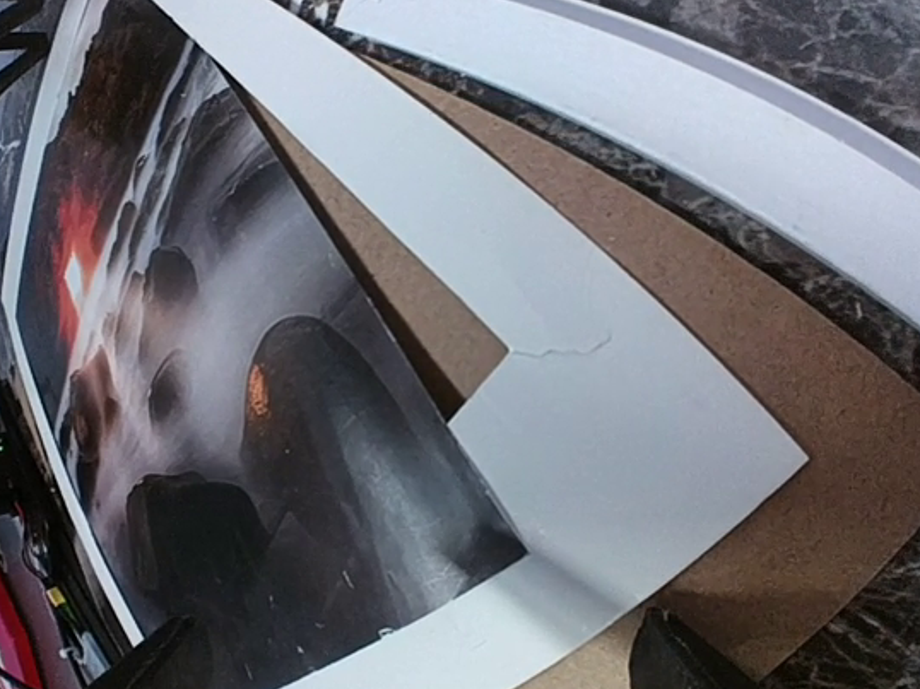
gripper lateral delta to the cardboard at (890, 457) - 7cm right.
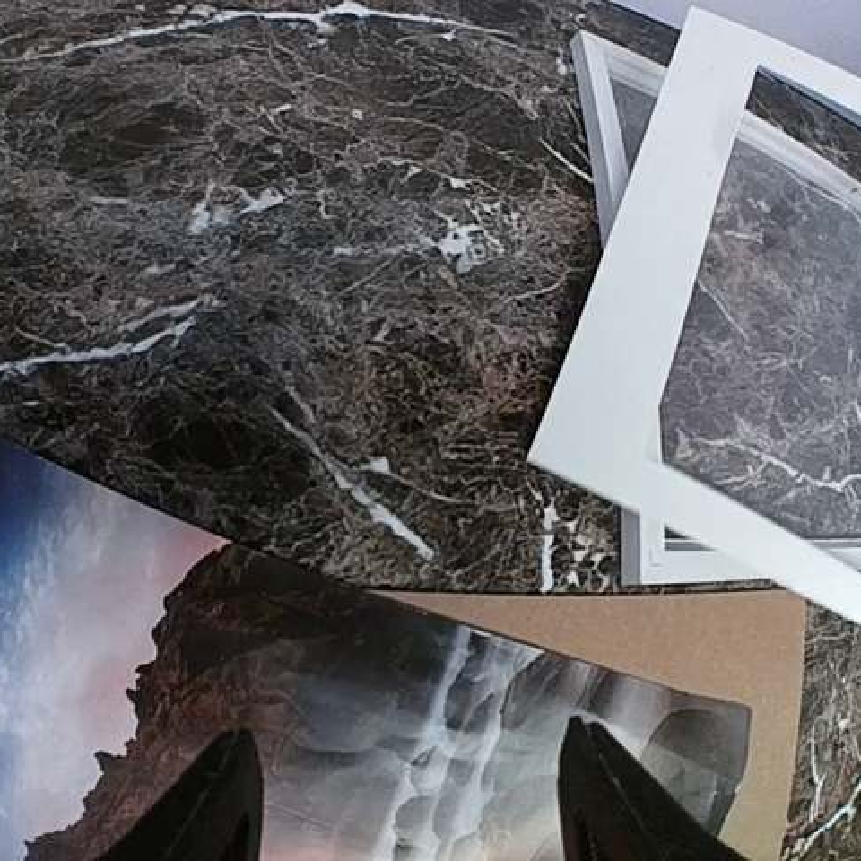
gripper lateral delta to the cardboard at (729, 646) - 17cm right.
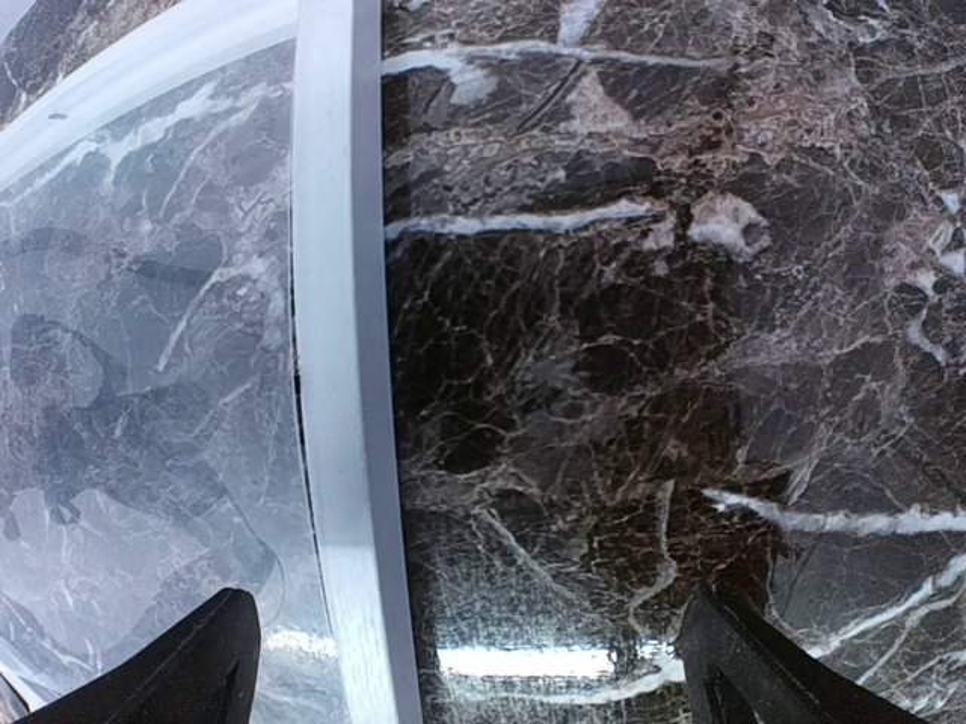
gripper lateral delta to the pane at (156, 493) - 11cm left.
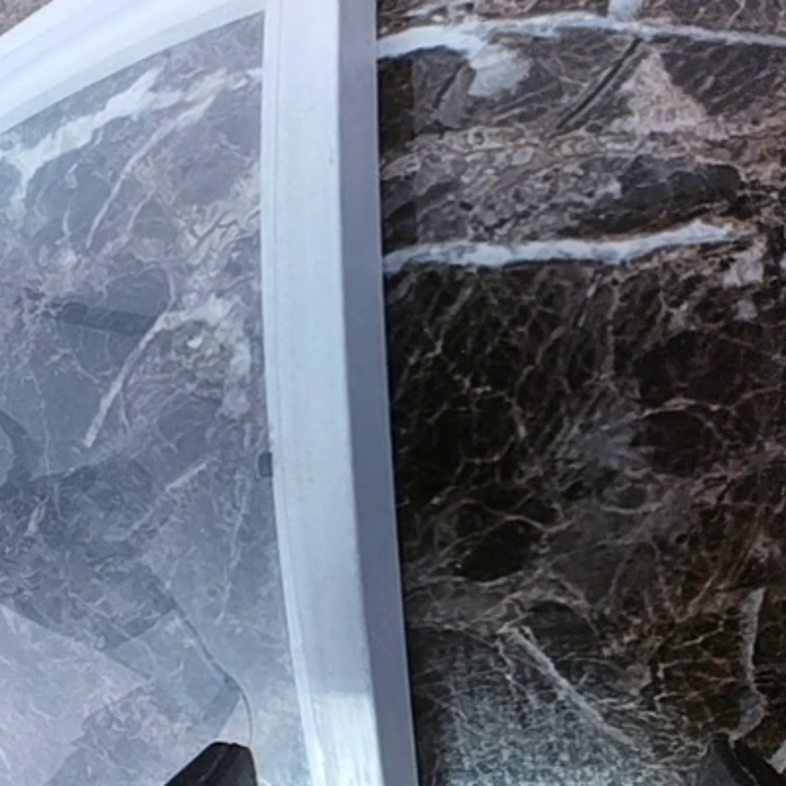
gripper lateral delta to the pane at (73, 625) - 11cm left.
